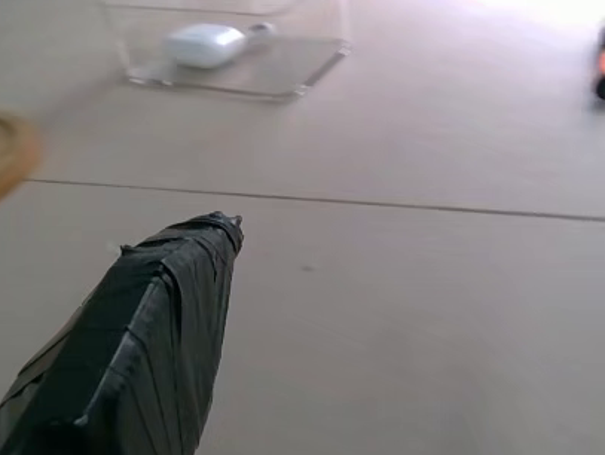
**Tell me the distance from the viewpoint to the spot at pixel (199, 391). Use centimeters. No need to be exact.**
8 centimeters or so.

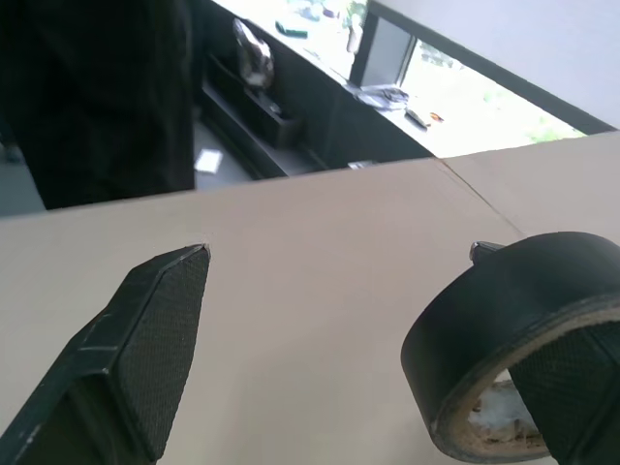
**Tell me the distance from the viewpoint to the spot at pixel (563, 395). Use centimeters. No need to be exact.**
7 centimeters or so.

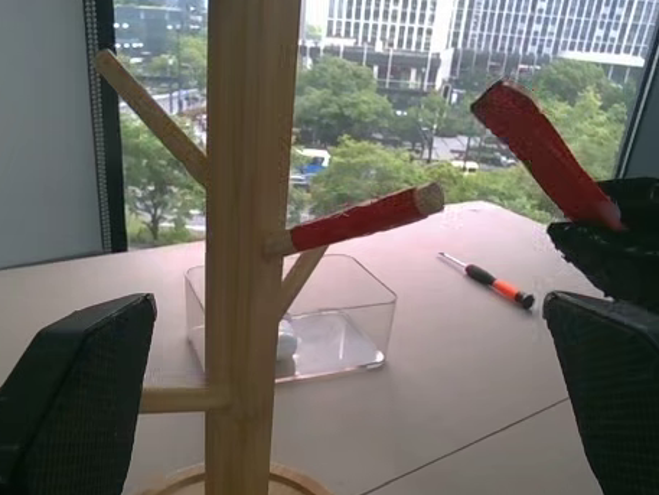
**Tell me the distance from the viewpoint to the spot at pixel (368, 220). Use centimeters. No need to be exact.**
18 centimeters or so.

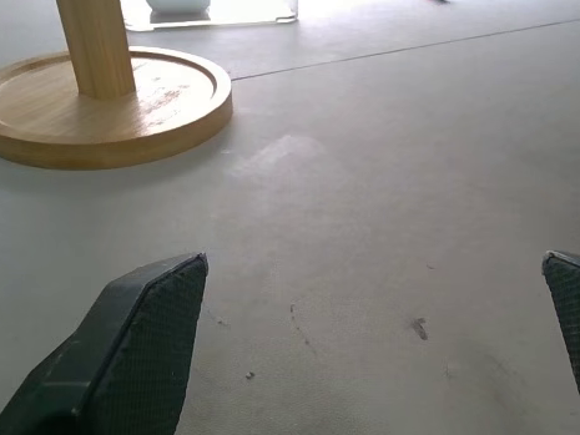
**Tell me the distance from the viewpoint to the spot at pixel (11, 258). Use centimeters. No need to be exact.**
19 centimeters or so.

